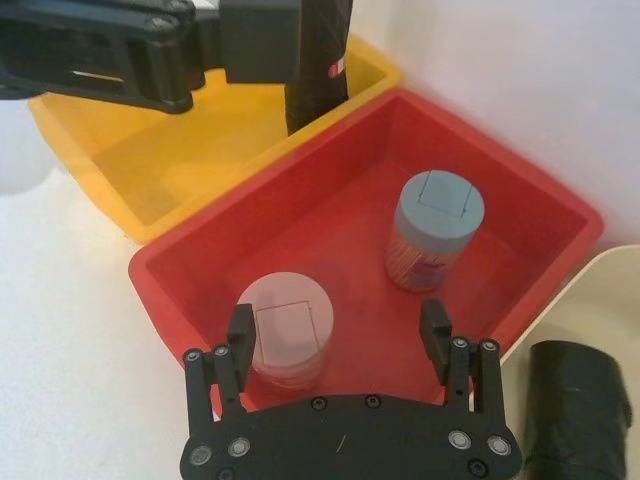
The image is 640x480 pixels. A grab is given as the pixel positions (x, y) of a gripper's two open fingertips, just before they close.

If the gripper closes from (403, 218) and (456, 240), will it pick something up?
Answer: No

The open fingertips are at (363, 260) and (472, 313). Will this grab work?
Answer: No

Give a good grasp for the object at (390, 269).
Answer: [[380, 207], [481, 252]]

